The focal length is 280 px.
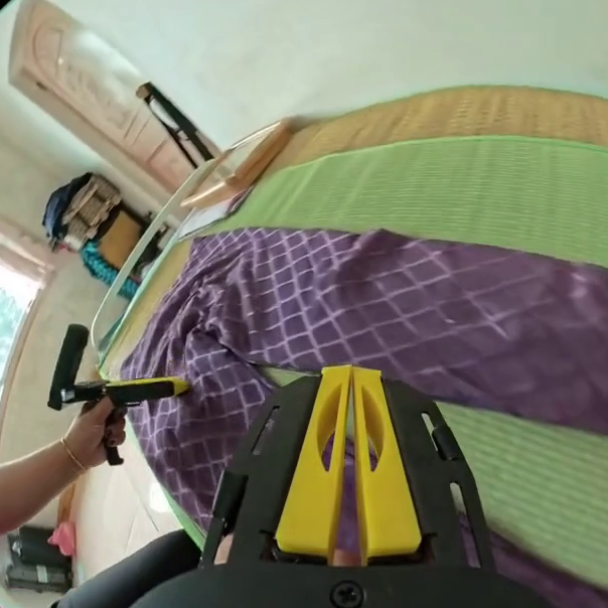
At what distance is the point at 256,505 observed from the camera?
5.8 centimetres

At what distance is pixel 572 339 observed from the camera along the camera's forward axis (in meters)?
0.147

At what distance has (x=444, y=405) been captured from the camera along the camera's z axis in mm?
194

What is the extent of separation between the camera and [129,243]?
200.2cm

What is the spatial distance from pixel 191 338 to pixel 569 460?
47.8 centimetres

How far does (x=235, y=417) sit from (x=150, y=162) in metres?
1.795

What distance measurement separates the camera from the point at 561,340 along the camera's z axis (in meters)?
0.152

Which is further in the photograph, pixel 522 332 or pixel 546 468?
pixel 522 332

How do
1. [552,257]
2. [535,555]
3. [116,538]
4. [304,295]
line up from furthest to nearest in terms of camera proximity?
[116,538], [304,295], [552,257], [535,555]

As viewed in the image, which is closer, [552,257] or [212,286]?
[552,257]

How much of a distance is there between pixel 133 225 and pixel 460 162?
2.273 metres

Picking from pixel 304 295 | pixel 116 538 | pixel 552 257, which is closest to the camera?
pixel 552 257

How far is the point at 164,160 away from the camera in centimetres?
147.0

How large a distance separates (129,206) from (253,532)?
97.04 inches

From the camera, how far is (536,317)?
0.176 m

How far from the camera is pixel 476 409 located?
176 mm

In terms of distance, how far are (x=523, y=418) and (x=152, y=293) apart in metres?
0.888

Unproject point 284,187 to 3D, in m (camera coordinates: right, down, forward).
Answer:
(-0.047, -0.253, 0.611)

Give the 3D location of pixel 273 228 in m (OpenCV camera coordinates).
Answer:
(-0.056, -0.136, 0.510)

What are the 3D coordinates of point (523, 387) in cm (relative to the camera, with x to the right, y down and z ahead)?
(15.9, 5.2, 16.0)

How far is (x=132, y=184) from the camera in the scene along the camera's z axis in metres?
1.670

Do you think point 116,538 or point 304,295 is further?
point 116,538

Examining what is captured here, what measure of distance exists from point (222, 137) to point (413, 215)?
974 millimetres
